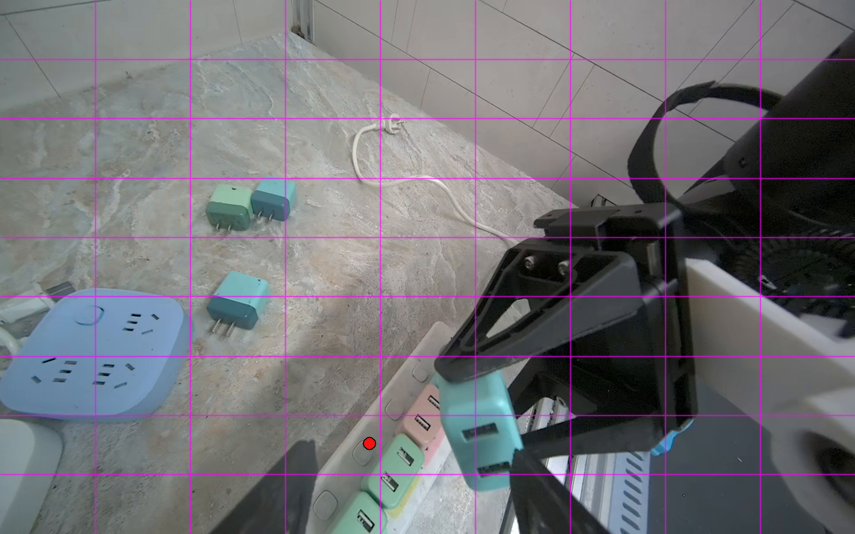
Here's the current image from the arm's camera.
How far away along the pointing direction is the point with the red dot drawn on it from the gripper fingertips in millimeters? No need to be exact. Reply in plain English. Only counting the approach direction, the point with the red dot drawn on it is forward of the fingertip plane by 108 millimetres.
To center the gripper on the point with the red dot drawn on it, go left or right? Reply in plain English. For alignment with the point with the red dot drawn on it, the direction of travel is left.
